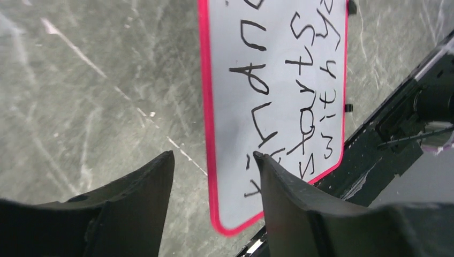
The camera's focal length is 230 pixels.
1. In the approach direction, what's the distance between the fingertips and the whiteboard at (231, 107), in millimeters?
around 48 millimeters
